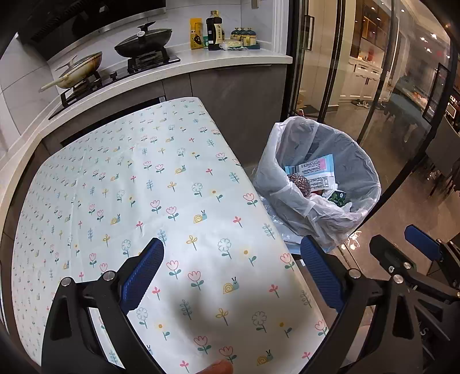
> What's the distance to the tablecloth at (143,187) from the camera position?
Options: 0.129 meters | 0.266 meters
0.266 meters
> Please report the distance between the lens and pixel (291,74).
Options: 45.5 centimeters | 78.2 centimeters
78.2 centimeters
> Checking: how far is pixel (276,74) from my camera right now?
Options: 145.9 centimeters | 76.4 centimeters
76.4 centimeters
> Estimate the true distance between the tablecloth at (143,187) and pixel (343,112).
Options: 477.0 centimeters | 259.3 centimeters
259.3 centimeters
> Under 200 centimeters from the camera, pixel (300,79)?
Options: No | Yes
Yes
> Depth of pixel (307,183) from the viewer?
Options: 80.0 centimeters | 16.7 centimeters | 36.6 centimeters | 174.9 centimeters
36.6 centimeters
